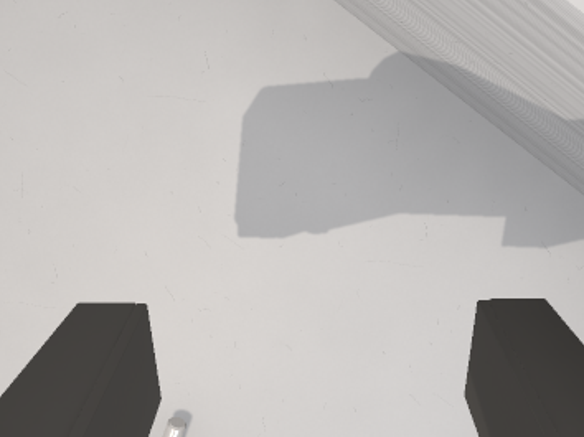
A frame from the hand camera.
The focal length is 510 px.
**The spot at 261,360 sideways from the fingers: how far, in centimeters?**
1.4 centimeters left.

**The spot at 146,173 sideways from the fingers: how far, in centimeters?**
4.2 centimeters left.

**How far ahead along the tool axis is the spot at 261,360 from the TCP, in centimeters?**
3.6 centimeters.

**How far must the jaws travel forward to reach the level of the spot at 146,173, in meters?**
0.050 meters.

